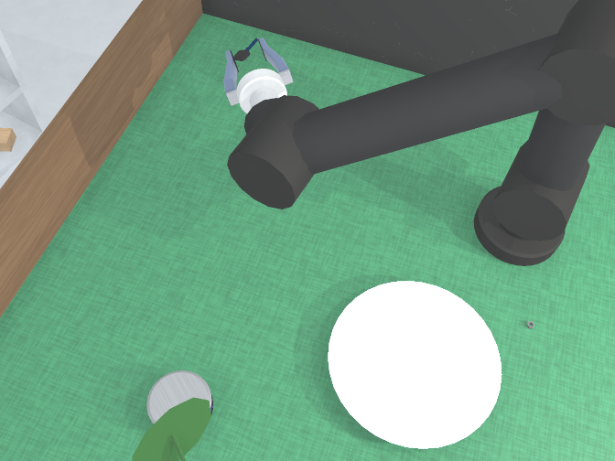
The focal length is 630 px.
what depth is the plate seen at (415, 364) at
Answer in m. 0.904 metres
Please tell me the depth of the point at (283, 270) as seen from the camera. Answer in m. 0.979 metres
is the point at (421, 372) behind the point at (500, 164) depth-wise no
